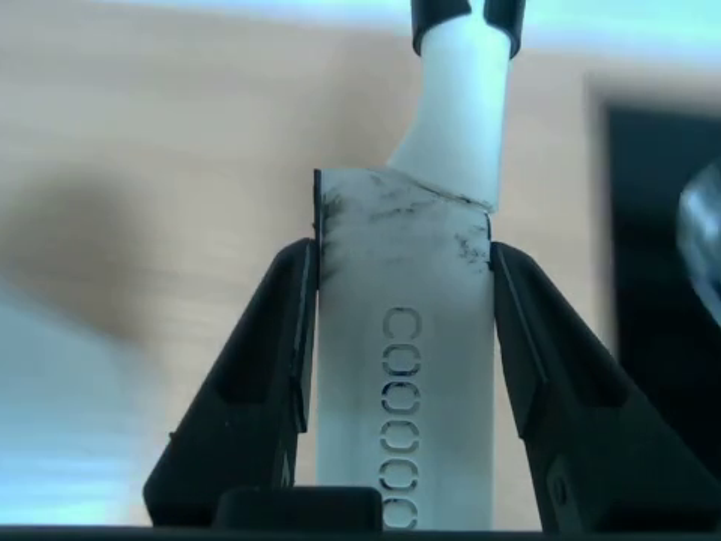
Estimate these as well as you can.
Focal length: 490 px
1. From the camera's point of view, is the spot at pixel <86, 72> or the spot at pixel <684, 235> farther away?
the spot at pixel <86, 72>
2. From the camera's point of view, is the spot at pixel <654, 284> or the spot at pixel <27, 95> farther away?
the spot at pixel <27, 95>
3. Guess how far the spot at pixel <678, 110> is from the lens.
495 millimeters
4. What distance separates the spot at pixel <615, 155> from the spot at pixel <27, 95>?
611 millimeters
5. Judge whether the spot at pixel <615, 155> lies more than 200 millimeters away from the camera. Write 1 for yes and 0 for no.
1
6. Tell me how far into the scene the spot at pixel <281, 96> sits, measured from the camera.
513 millimeters
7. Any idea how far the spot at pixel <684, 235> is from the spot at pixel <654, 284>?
60 millimeters
